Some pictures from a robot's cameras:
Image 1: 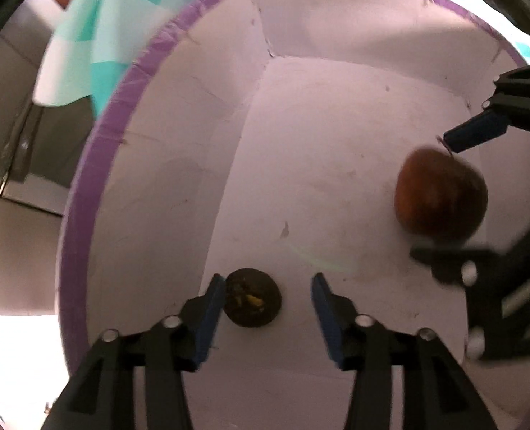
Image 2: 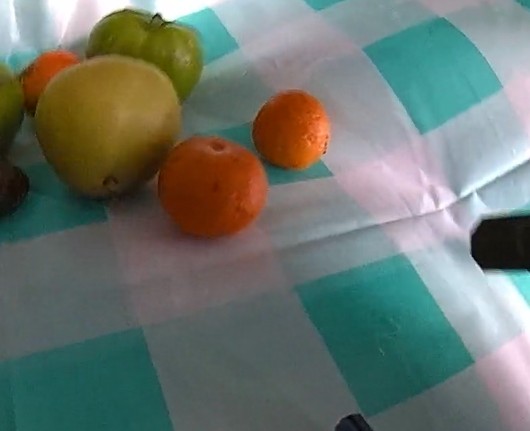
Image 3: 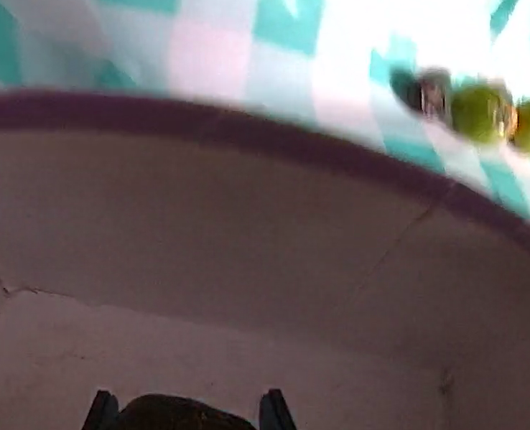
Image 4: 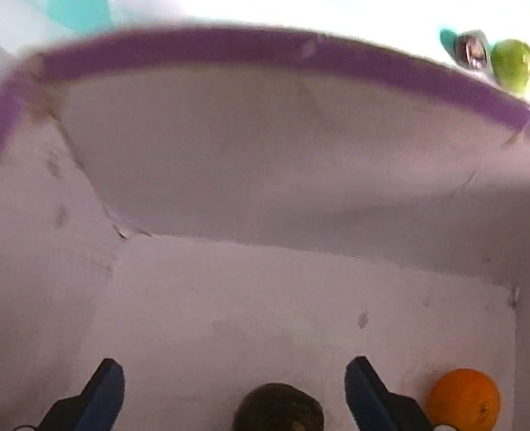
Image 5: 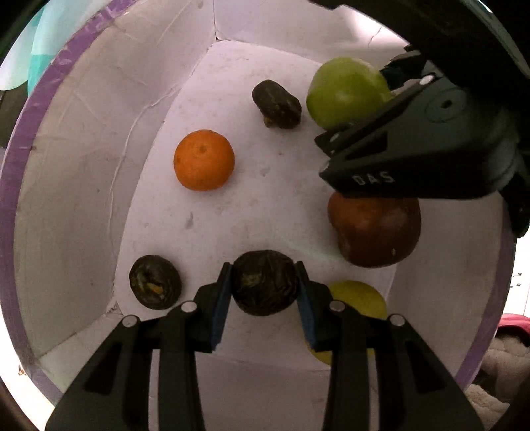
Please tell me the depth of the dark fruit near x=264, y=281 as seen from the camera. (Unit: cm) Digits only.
9.6
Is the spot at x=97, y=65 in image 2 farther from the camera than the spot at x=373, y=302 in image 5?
Yep
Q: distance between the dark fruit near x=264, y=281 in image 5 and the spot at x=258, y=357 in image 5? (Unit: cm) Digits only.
10.5
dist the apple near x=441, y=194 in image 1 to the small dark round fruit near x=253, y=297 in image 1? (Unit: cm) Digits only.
15.0
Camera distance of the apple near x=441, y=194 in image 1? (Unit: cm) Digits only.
10.4
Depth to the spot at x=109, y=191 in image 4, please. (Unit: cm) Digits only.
14.6
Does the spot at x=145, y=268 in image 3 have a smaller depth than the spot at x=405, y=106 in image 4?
Nope
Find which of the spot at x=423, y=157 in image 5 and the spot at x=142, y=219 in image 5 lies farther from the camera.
spot at x=142, y=219 in image 5
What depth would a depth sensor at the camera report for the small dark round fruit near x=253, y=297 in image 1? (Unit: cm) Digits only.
15.9
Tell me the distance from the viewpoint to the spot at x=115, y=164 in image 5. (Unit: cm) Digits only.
11.3
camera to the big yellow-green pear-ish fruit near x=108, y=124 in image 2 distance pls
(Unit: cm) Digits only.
15.1
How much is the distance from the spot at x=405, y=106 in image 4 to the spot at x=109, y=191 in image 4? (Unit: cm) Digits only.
12.3
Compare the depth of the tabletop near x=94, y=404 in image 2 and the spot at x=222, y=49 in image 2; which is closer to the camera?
tabletop near x=94, y=404 in image 2
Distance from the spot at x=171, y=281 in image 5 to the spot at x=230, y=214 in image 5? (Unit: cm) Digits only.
6.8
